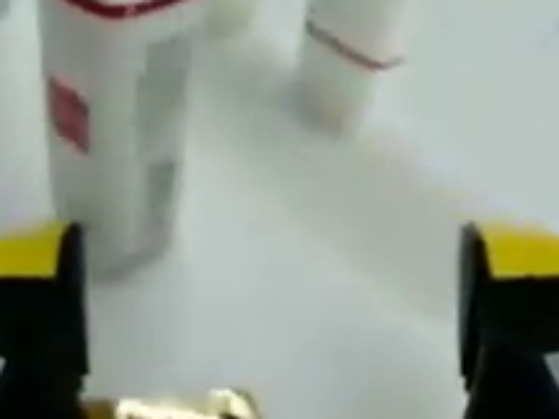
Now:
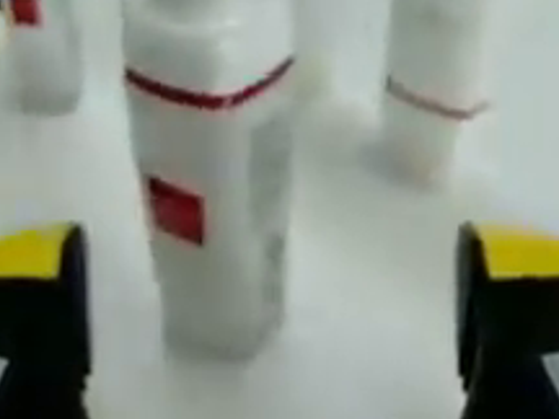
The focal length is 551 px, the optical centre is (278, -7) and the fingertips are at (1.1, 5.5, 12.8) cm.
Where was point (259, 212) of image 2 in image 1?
[148, 128]
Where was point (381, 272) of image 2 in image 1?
[285, 210]
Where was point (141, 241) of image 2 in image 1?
[43, 151]
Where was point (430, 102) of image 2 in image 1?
[350, 50]
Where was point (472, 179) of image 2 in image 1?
[384, 132]
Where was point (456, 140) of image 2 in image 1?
[374, 92]
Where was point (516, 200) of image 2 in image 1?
[431, 159]
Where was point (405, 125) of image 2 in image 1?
[321, 69]
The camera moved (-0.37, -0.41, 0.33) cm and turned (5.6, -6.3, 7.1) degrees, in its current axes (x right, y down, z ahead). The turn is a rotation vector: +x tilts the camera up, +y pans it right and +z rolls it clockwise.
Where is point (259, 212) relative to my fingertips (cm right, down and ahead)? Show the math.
Match in image 1: (148, 128)
Lens distortion: too large to triangulate
Depth ≈ 11.0 cm
Right of the camera ≈ -0.4 cm
Down from the camera ≈ 4.6 cm
From the fingertips = (right, down, depth) - fingertips = (-0.4, 4.6, 11.0) - (1.1, 5.5, 12.8) = (-1.5, -0.9, -1.8) cm
Between the fingers? yes
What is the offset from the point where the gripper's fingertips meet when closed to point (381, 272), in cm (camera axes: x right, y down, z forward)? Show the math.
Match in image 1: (285, 210)
Lens distortion: too large to triangulate
Depth ≈ 15.2 cm
Right of the camera ≈ 3.2 cm
Down from the camera ≈ 8.6 cm
From the fingertips = (right, down, depth) - fingertips = (3.2, 8.6, 15.2) - (1.1, 5.5, 12.8) = (2.1, 3.1, 2.4) cm
Between the fingers? no
